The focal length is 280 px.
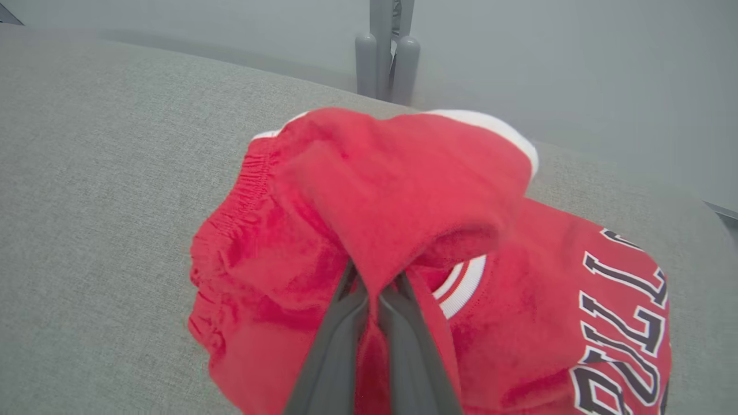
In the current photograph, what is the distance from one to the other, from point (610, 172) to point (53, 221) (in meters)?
0.489

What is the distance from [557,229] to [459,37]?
40.3cm

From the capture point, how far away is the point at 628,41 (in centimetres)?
37.9

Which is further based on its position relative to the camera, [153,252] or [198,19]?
[198,19]

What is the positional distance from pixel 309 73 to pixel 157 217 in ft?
1.642

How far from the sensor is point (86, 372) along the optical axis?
0.579 ft

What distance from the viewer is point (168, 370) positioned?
179 mm

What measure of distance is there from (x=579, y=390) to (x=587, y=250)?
3.65 inches

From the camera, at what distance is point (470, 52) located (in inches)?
18.63

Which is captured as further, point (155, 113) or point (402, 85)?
point (402, 85)

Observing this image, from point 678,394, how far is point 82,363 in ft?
1.383

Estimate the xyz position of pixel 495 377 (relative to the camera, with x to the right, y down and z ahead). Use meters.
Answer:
(0.072, 0.084, 0.161)

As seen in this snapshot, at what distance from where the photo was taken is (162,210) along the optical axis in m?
0.217

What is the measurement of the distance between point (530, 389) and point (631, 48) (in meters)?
0.505

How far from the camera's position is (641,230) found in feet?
0.811

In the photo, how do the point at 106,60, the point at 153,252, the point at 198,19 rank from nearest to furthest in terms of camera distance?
the point at 153,252 < the point at 106,60 < the point at 198,19

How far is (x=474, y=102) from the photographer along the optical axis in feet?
1.846

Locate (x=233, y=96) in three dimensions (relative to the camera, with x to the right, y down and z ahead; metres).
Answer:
(-0.132, -0.130, 0.272)

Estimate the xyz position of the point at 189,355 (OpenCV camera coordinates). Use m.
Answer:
(-0.117, 0.081, 0.182)

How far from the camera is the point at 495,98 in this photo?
21.18 inches

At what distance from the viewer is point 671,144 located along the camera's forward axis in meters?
0.497

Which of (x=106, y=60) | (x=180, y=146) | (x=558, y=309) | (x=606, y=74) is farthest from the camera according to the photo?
(x=606, y=74)

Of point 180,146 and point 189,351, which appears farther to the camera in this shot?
point 180,146
